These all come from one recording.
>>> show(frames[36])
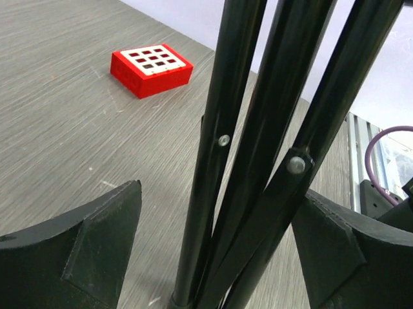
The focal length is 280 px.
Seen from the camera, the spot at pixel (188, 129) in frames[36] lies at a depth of 0.361 m.
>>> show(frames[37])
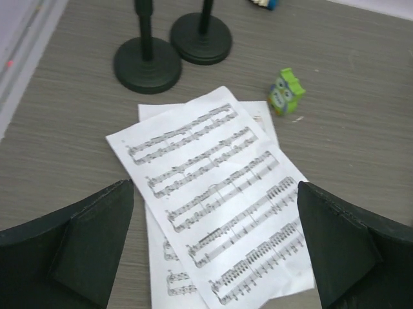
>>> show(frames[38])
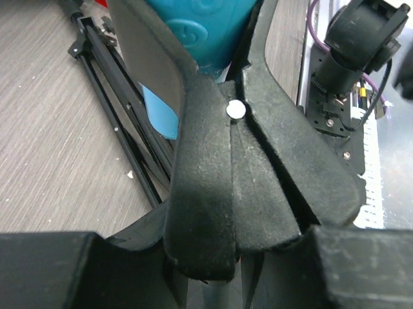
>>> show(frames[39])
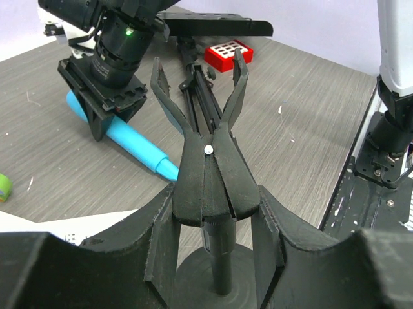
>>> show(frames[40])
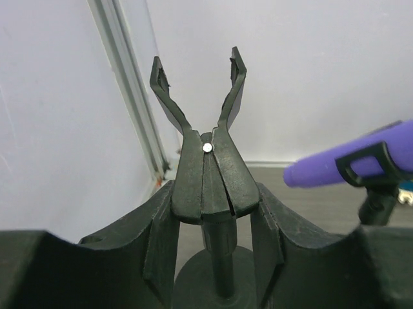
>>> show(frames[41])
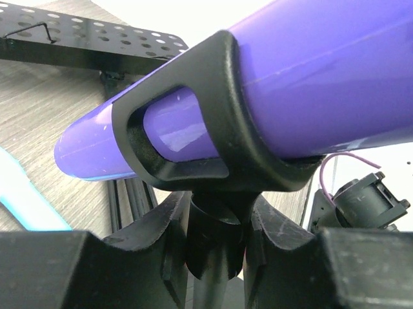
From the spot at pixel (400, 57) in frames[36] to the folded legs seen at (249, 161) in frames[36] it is 0.516 m.
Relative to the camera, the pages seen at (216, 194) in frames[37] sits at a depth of 0.390 m.
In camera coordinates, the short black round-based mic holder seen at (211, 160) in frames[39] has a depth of 0.121 m.
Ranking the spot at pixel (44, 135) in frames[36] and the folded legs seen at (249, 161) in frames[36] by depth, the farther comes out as the spot at pixel (44, 135) in frames[36].
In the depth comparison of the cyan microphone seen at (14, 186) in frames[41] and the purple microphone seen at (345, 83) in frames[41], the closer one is the purple microphone.
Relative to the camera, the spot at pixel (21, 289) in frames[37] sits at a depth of 0.068 m.
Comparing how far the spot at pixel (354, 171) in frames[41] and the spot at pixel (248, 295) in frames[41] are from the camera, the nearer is the spot at pixel (248, 295) in frames[41].
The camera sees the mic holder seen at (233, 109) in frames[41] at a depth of 0.061 m.
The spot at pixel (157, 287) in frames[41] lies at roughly 0.069 m from the camera.
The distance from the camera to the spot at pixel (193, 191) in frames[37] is 0.386 m.
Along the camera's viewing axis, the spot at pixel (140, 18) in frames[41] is 0.709 m out.
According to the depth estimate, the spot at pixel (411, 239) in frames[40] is 0.032 m from the camera.
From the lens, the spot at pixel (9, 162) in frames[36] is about 0.251 m away.
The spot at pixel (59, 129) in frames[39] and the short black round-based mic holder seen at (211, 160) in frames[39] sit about 0.436 m from each other.
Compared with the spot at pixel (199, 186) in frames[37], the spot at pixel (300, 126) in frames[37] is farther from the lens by 0.066 m.
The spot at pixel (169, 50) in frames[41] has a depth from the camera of 0.605 m.
